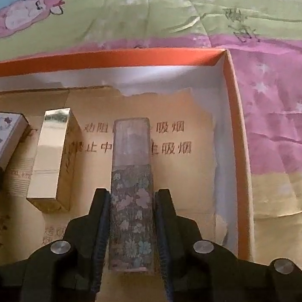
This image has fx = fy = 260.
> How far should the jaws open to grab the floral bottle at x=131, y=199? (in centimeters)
2.0 cm wide.
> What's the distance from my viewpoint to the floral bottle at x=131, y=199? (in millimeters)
Looks like 115 mm.
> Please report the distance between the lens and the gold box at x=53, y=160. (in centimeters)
13.5 cm from the camera.
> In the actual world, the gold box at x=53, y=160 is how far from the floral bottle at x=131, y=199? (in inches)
Best guess: 1.9 in.
